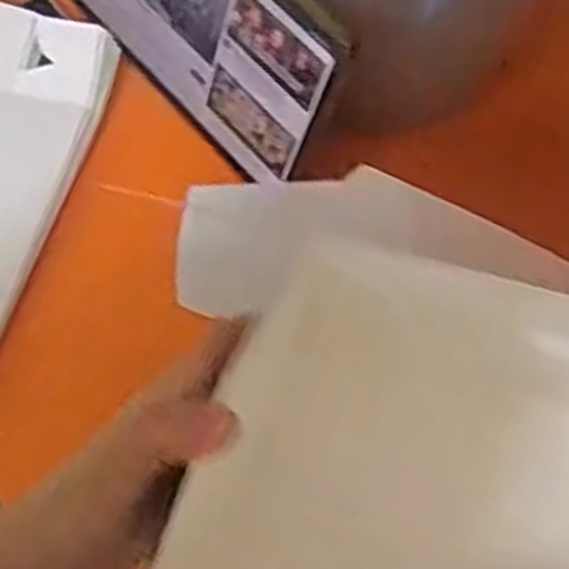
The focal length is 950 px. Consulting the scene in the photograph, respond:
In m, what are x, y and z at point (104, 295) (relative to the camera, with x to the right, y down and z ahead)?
(-0.115, 0.006, 0.610)

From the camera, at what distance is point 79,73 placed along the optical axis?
2.111 feet

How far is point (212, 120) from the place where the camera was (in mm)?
655

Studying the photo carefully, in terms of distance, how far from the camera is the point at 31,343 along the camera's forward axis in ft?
1.951

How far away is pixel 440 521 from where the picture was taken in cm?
39.9

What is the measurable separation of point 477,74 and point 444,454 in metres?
0.342

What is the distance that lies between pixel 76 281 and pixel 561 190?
33.4cm

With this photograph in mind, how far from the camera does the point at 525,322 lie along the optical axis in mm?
388

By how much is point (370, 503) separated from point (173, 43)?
36.7 centimetres

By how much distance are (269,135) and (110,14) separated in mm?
162

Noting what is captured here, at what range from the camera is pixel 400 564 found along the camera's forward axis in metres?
0.400

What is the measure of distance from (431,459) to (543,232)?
31.0 cm

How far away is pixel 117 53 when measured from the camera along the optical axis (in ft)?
2.088

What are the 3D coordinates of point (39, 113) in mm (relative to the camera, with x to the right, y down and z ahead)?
(-171, -119, 648)

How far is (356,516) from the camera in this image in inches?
15.87

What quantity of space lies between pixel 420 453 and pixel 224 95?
1.026 ft

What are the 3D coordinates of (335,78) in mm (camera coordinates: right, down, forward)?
(29, -118, 538)

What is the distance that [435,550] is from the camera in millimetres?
398
